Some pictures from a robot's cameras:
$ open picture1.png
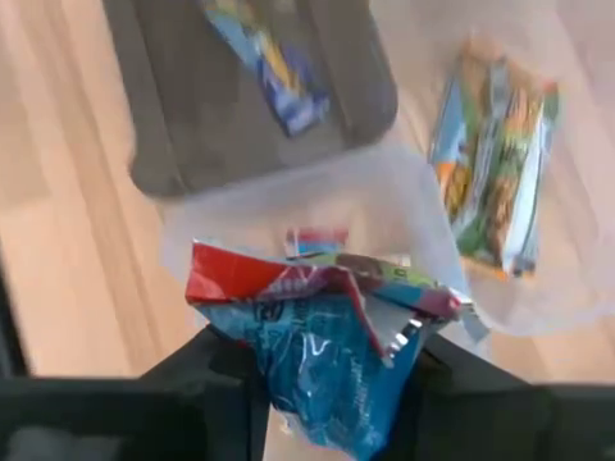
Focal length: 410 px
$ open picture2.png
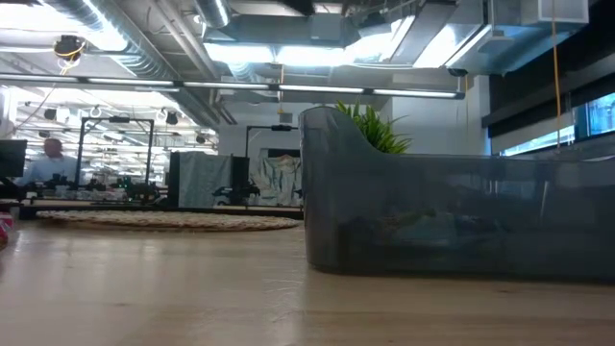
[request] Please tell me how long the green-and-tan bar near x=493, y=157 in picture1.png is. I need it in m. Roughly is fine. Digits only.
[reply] 0.13
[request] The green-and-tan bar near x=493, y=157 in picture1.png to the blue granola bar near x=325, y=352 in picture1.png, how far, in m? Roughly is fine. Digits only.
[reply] 0.22
